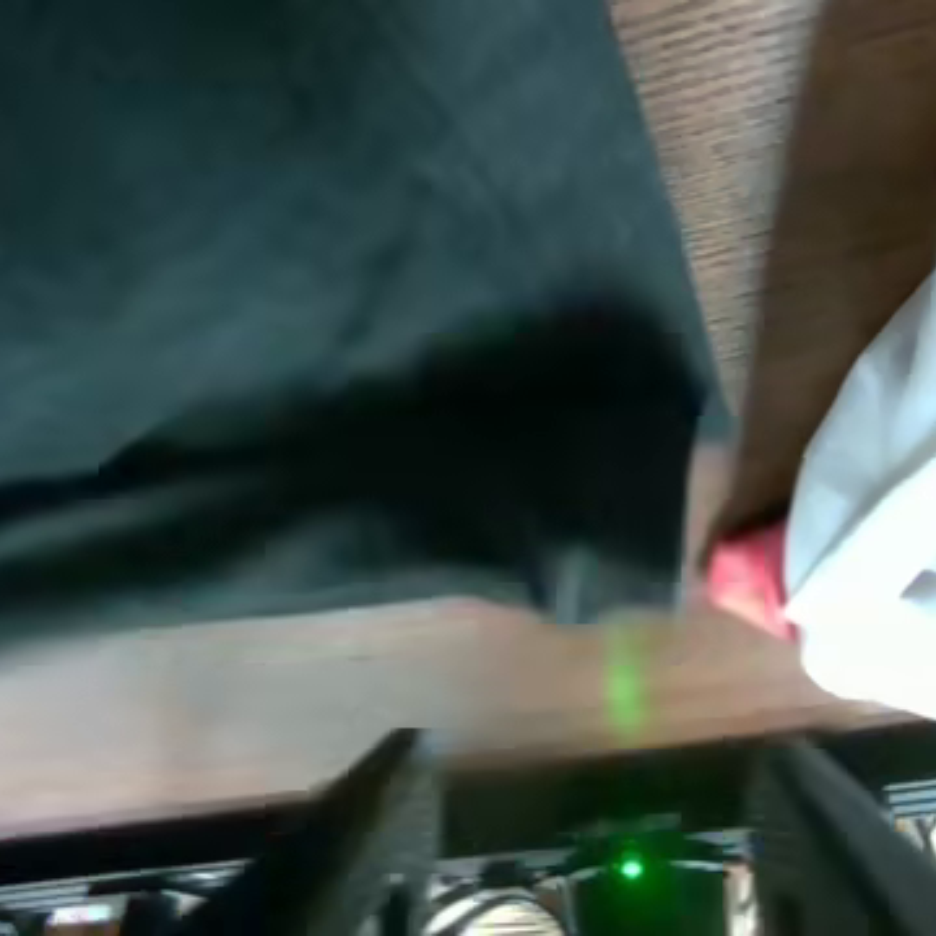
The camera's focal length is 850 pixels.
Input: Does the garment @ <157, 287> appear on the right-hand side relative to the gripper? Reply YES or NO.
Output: NO.
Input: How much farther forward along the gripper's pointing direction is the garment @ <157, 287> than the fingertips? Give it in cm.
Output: 3.5 centimetres.
